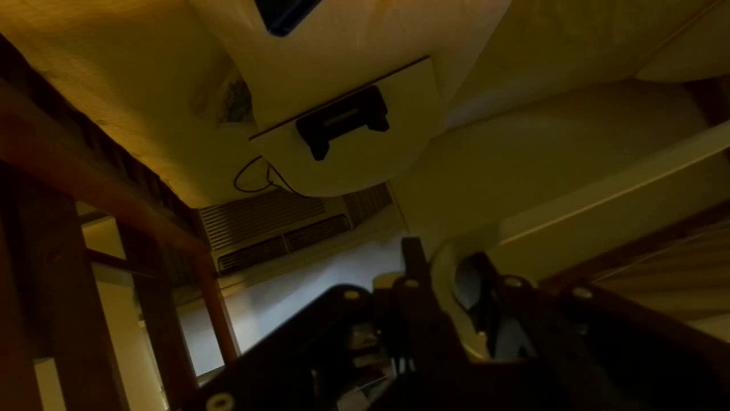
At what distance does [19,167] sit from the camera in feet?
1.806

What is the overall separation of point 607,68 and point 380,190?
88.4 cm

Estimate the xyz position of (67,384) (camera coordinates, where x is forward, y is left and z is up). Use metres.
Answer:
(0.551, 0.397, -0.232)

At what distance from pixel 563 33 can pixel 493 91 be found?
0.253 metres

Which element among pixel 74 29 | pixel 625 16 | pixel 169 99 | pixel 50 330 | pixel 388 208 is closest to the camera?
pixel 74 29

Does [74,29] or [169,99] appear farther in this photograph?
[169,99]

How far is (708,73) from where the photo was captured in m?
1.426

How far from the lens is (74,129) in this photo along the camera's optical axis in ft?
2.188

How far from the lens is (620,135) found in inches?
63.92

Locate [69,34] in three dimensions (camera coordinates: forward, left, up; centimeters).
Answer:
(49.1, 35.1, 20.4)

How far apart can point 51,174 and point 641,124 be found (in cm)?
188.1

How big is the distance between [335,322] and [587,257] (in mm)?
1574

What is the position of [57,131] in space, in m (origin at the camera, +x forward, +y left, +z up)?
(0.562, 0.417, 0.103)

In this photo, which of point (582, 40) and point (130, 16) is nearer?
point (130, 16)

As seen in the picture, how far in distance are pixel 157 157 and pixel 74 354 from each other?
40.8 cm

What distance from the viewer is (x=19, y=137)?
0.500 metres

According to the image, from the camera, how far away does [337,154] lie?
0.762 metres

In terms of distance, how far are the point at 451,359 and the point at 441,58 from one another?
61.3 centimetres

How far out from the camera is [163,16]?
0.512m

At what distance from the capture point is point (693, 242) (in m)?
1.296

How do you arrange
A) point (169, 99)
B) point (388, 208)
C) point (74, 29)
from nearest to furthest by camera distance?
point (74, 29) < point (169, 99) < point (388, 208)

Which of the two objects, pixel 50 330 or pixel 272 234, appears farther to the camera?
pixel 272 234

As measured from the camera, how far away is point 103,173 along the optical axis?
660 millimetres
